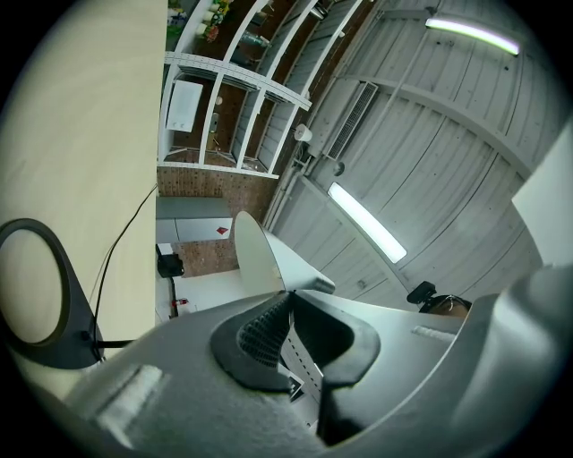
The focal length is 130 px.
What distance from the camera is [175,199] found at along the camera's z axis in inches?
68.45

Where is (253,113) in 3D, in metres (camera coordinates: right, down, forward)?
(-0.326, -1.118, 1.087)

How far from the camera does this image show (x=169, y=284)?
2912 mm

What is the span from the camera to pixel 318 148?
6.253 feet

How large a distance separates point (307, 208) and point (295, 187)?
2.013ft

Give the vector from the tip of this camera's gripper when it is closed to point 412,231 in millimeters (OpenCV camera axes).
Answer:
(1450, 7, 1132)

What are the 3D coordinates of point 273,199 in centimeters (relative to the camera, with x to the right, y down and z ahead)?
(-28.3, -55.6, 282.8)

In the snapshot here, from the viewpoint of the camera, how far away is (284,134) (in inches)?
55.64

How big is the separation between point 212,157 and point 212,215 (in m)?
0.870

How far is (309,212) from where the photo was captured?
8.463 feet

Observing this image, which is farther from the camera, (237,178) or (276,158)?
(237,178)

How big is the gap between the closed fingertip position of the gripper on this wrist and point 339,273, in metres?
2.253

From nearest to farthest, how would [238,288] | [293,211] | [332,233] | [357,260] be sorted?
[357,260] < [332,233] < [293,211] < [238,288]

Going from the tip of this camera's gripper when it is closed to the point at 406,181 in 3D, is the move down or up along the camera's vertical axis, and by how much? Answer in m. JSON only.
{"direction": "up", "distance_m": 0.589}

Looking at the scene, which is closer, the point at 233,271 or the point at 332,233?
the point at 332,233

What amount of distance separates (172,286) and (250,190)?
370.3 cm

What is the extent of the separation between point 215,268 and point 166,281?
4.886 feet

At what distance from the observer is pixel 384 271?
4.330 feet

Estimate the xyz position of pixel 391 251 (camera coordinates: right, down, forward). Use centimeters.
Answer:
(105.3, 26.0, 115.1)

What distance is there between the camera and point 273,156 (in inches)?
62.52

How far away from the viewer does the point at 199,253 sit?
308.5 centimetres

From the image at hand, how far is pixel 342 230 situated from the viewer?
6.649 feet

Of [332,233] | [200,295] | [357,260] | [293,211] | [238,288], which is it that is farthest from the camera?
[238,288]

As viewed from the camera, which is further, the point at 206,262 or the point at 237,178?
the point at 206,262

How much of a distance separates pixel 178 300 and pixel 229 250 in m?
2.158

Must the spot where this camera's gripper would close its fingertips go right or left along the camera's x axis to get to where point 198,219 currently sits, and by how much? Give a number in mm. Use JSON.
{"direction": "left", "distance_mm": 1263}

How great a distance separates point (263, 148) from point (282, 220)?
180.3cm
